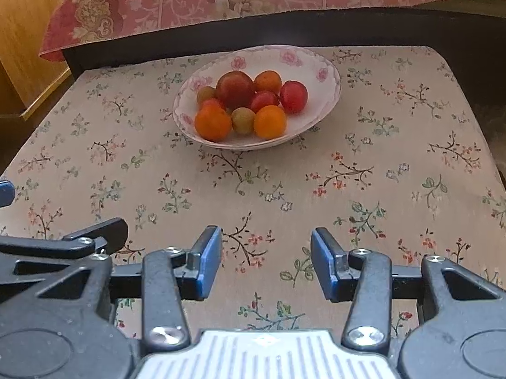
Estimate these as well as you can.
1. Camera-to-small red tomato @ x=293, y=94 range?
35.1 cm
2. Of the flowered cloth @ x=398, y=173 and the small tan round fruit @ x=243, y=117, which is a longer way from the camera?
the small tan round fruit
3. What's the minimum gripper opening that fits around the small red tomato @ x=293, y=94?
2.9 cm
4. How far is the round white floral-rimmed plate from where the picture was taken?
40.2 cm
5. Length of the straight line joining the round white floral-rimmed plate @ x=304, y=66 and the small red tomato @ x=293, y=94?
7.1 cm
